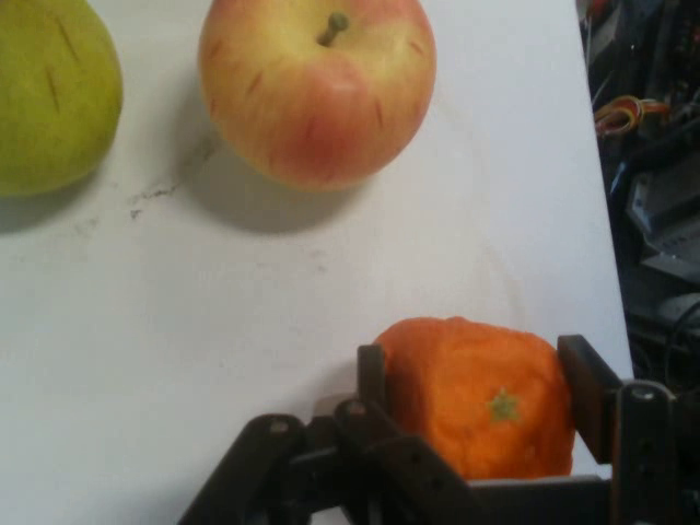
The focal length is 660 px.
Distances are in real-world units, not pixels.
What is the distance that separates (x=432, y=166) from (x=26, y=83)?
15.5 cm

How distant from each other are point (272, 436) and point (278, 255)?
0.459 ft

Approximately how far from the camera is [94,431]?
0.773ft

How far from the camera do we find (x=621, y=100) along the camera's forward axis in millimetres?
555

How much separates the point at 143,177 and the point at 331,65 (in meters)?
0.098

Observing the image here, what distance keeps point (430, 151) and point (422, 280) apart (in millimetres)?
57

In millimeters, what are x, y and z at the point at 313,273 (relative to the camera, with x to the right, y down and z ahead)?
(-15, 5, 261)

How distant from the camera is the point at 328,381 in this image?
0.253 metres

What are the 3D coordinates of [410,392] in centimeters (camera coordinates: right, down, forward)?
(1.5, 3.2, 16.1)

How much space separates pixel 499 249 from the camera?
277 millimetres

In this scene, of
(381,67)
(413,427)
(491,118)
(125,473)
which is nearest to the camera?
(413,427)

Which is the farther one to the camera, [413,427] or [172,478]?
[172,478]

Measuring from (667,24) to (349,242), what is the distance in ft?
1.426

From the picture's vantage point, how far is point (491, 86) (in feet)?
0.965

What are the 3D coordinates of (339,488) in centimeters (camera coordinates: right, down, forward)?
(-0.2, 4.6, 13.3)

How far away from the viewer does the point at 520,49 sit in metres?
0.301

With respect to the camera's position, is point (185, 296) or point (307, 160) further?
point (185, 296)

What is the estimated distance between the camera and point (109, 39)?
0.229 m

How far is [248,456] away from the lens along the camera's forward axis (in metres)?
0.120

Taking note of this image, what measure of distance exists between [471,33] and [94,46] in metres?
0.164

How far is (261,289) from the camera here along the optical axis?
0.842 feet

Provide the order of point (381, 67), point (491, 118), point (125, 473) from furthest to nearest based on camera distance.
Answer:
point (491, 118)
point (125, 473)
point (381, 67)

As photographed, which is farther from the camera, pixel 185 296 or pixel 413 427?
pixel 185 296
